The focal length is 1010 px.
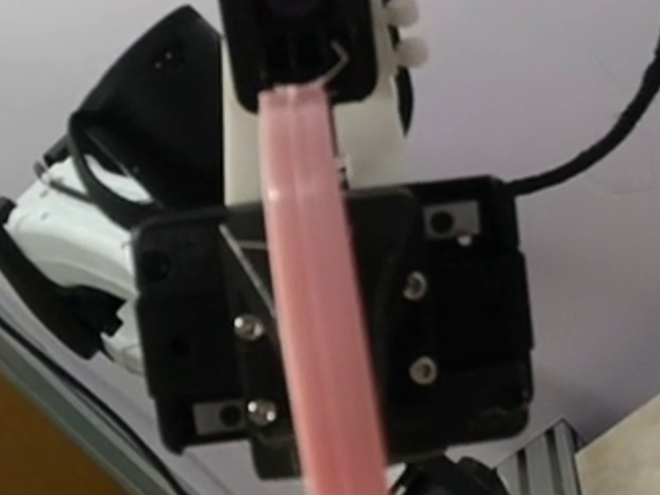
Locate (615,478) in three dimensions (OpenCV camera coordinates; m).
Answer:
(0.199, 0.164, 0.691)

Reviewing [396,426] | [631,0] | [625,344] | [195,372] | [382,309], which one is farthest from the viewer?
[625,344]

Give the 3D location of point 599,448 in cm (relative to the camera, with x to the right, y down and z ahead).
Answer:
(20.0, 15.2, 73.7)

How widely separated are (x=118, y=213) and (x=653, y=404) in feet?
1.44

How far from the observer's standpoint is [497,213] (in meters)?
0.26

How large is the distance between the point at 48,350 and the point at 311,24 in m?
0.63

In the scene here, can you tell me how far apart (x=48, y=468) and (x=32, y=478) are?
34 mm

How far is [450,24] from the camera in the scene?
69.9 centimetres

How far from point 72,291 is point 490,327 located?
380 millimetres

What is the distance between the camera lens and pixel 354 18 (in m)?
0.23

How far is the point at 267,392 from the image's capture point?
0.24 meters

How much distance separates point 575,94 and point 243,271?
0.54m

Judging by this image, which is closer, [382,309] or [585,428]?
[382,309]

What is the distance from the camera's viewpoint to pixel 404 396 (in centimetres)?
23.6

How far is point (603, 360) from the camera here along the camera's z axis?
793 mm

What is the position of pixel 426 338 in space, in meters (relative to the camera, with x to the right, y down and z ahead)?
(0.023, 0.022, 0.242)

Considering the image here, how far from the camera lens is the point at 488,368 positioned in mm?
256

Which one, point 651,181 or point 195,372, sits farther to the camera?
point 651,181

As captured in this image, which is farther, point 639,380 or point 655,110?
point 639,380

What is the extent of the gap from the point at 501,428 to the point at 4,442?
4.543ft

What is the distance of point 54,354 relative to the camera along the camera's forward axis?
80.7 centimetres

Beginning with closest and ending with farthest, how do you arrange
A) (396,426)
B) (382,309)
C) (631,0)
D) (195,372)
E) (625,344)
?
(382,309)
(396,426)
(195,372)
(631,0)
(625,344)

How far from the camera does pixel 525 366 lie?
259 millimetres
